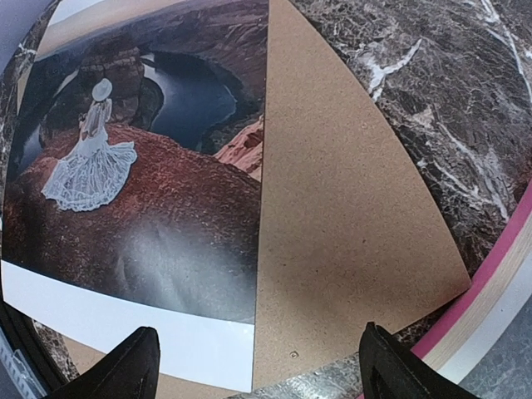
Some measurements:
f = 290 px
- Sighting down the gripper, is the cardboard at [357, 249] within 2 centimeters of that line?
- no
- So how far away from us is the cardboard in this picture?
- 14.7 centimeters
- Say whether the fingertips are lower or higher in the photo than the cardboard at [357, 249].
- lower
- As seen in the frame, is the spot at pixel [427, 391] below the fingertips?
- yes
